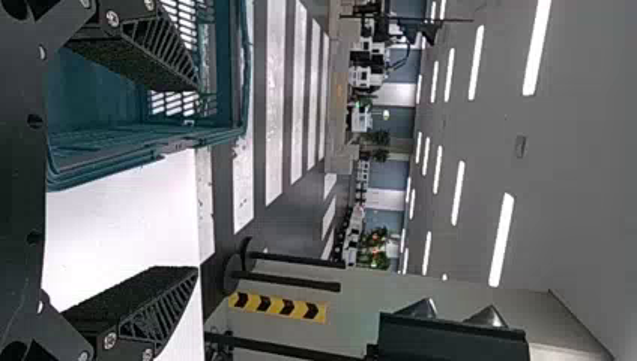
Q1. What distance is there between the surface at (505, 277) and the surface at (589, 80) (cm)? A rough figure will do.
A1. 228 cm.

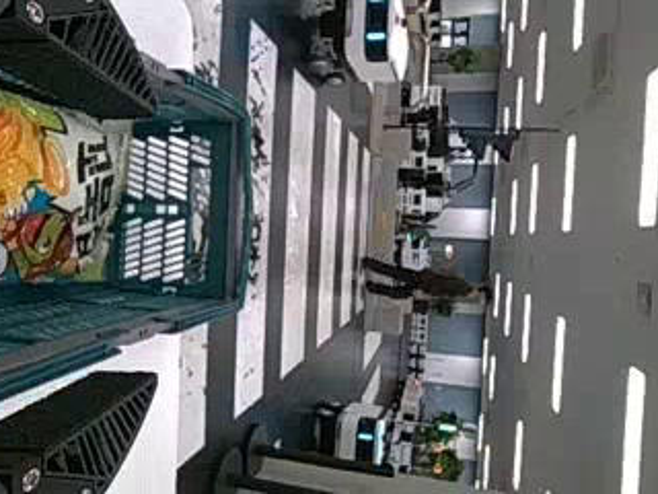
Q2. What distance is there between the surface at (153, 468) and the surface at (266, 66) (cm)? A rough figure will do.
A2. 252 cm.

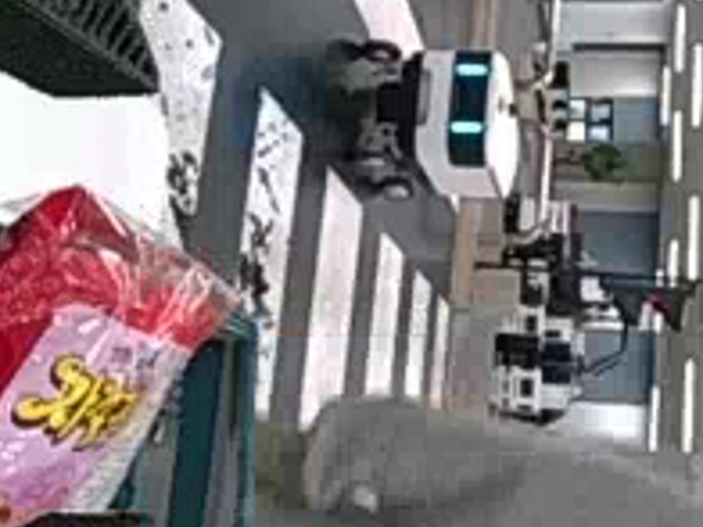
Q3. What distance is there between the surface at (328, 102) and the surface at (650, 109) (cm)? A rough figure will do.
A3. 879 cm.

